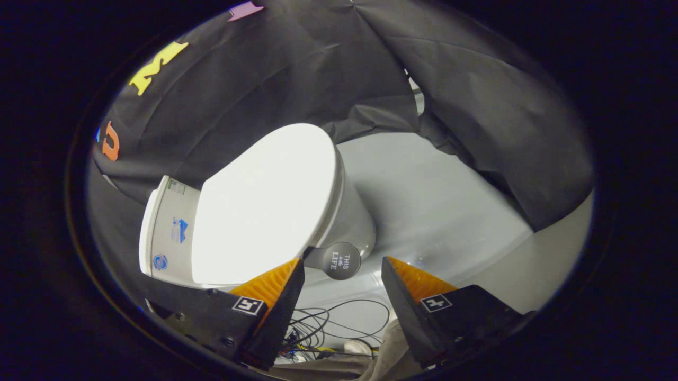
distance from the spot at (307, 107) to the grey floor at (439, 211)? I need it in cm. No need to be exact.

The distance is about 86 cm.

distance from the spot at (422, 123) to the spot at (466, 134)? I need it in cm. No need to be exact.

The distance is about 32 cm.

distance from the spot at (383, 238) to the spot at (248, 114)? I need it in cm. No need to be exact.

The distance is about 92 cm.

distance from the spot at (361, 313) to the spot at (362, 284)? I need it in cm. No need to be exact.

The distance is about 13 cm.

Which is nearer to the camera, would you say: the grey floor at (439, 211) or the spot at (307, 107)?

The grey floor at (439, 211).

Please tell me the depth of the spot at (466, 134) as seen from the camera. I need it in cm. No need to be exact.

I'd say 41 cm.

